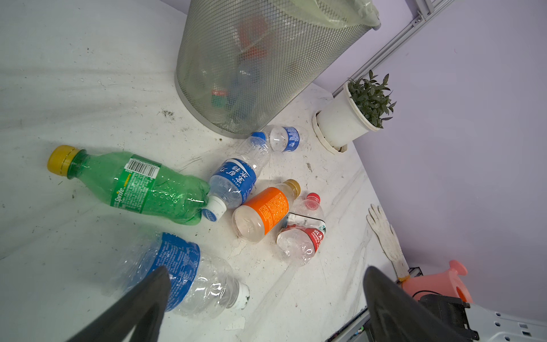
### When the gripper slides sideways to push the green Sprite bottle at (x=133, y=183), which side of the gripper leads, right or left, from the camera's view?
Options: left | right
left

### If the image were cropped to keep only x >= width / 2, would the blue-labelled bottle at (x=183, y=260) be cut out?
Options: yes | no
yes

